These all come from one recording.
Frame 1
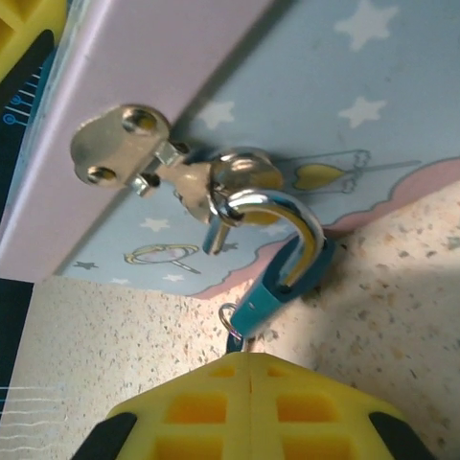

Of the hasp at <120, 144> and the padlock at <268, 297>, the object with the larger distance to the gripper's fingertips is the hasp.
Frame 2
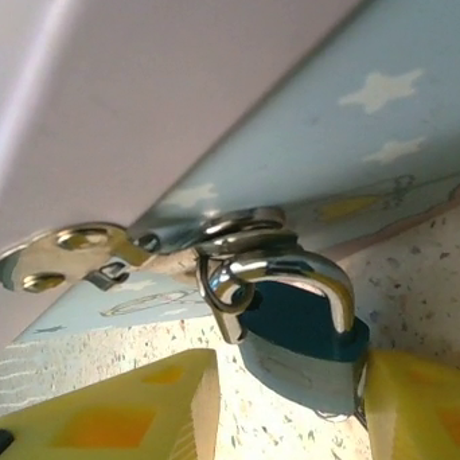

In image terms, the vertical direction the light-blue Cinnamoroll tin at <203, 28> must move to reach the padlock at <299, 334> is down.
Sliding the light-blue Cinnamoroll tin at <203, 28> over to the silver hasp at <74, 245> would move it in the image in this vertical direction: down.
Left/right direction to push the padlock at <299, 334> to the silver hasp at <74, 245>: left.
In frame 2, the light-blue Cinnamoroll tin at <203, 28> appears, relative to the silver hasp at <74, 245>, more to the right.
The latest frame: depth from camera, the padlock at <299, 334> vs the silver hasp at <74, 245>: farther
